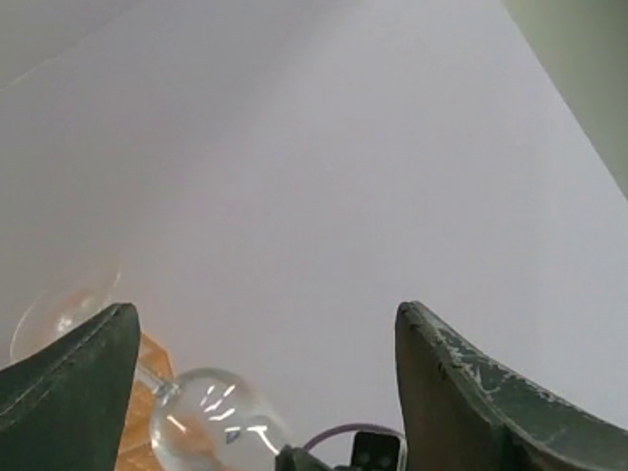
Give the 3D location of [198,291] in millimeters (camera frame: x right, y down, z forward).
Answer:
(-155, 74, 884)

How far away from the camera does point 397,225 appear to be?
0.88m

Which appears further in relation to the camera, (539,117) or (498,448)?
(539,117)

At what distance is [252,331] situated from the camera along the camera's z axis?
2.871 feet

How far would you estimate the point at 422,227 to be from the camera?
879 mm

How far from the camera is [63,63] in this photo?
930 millimetres

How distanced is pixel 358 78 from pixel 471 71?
0.502 feet

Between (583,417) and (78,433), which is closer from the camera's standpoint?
(583,417)

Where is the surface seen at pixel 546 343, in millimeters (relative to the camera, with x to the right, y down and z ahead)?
(301, 139, 861)

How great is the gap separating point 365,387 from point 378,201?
244 millimetres

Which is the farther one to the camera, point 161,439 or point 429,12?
point 429,12

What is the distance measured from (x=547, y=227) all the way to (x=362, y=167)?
0.26 meters

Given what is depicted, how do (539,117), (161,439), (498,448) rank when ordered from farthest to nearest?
(539,117) → (161,439) → (498,448)

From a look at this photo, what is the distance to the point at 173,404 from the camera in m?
0.38

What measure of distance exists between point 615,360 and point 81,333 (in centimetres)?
86.6

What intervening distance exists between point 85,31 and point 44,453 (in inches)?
36.56

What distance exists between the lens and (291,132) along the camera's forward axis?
899mm

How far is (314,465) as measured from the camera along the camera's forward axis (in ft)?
1.33

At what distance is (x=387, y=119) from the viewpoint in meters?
0.89

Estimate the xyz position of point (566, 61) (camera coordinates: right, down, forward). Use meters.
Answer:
(0.824, -0.568, 2.124)

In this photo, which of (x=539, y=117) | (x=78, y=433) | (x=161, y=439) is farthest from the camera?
(x=539, y=117)

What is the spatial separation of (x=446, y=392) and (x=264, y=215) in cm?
79.9

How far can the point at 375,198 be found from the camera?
88.5 cm
